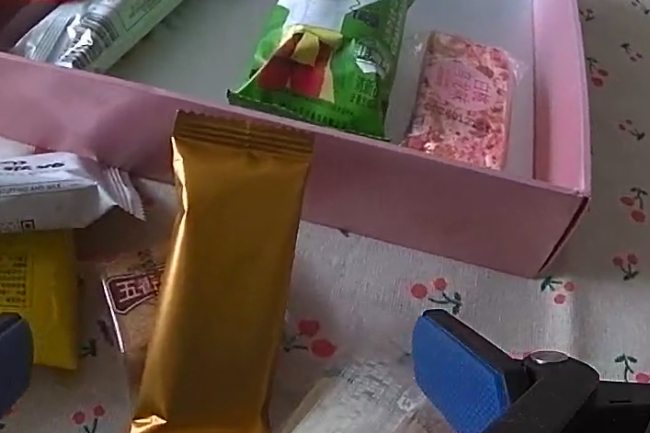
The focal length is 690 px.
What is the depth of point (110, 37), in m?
0.257
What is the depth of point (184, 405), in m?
0.168
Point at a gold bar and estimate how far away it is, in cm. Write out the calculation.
Pixel: (222, 304)
Edge pixels: (158, 299), (285, 319)
Span in pixels = sqrt((285 - 158)^2 + (319 - 299)^2) = 129 px
Real span ≈ 3.4 cm
Distance = focal length * real span / span in pixels = 690 * 3.4 / 129 = 18.2 cm
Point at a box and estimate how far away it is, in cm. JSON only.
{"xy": [131, 120], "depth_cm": 22.4}
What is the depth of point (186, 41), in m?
0.294
